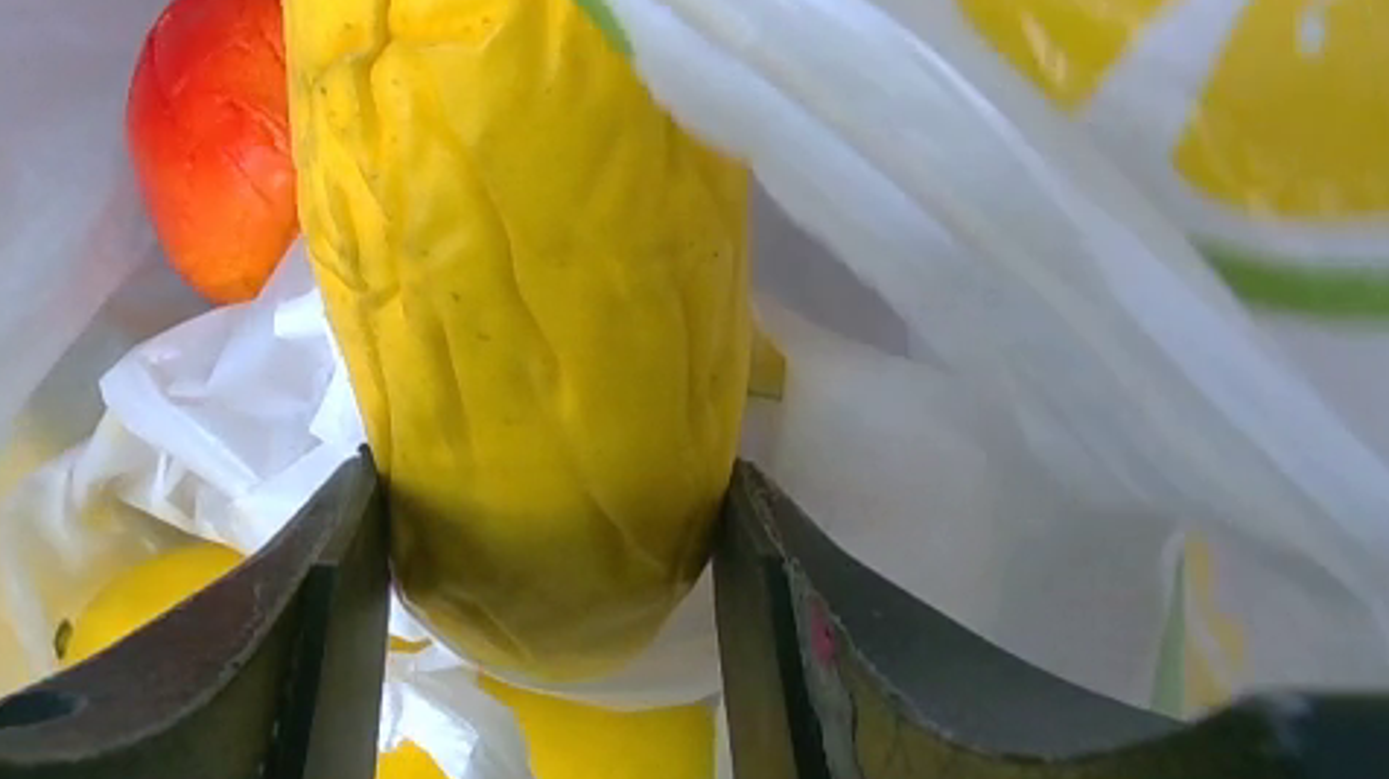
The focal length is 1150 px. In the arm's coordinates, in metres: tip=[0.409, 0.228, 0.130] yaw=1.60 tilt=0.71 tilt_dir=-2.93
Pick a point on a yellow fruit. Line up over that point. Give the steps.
Yellow fruit: at (529, 246)
Where the gripper would land: (557, 494)
Error right in the image ≈ 0.004 m
Error up in the image ≈ 0.036 m
Image right, in the arm's axes = (cos(yaw), sin(yaw)) = (cos(1.60), sin(1.60)) = (-0.029, 1.000)
Image up, in the arm's axes = (-sin(yaw), cos(yaw)) = (-1.000, -0.029)
Move = error right × image right + error up × image up = 0.004 × (-0.029, 1.000) + 0.036 × (-1.000, -0.029) = (-0.036, 0.003) m
New position = tip + move = (0.409, 0.228) + (-0.036, 0.003) = (0.373, 0.231) m
Distance to move = √((-0.036)² + 0.003²) = 0.036 m
Lined up before the move (within 0.02 m)? 0.036 ≥ 0.02, so no
